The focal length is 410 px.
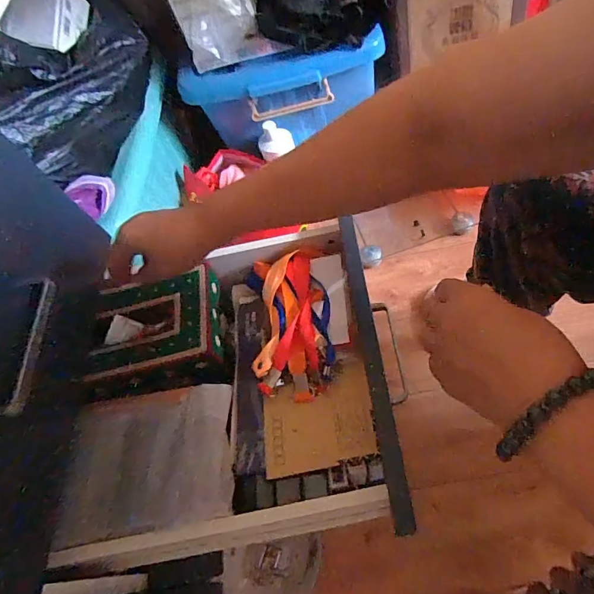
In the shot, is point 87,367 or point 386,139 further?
point 87,367

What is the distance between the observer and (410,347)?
0.833 m

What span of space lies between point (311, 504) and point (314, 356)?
146 mm

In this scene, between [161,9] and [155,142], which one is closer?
[161,9]

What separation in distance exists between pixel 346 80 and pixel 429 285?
0.468 m

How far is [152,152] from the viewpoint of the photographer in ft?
2.927

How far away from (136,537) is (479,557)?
52.1cm

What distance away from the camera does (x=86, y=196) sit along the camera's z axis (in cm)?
67.6

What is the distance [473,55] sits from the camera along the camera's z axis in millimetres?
245

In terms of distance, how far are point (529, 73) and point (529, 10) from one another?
0.833m

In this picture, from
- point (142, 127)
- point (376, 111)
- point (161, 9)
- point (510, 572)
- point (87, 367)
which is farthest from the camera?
point (142, 127)

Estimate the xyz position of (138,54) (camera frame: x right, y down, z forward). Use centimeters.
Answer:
(-28.0, -44.7, 79.8)

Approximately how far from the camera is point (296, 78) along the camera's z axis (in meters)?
0.816

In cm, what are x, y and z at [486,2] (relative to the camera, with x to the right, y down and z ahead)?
(39.0, -60.2, 77.2)

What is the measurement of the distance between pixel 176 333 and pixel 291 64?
0.600 m

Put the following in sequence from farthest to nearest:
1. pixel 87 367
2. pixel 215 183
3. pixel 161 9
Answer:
pixel 215 183, pixel 161 9, pixel 87 367

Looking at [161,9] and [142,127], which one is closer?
[161,9]

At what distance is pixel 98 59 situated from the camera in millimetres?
747

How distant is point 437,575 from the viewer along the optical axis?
63.2cm

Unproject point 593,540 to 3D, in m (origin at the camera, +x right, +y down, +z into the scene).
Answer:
(0.451, 0.369, 0.568)

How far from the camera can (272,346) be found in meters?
0.463

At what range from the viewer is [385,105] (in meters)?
0.314

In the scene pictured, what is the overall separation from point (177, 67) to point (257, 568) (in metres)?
0.930
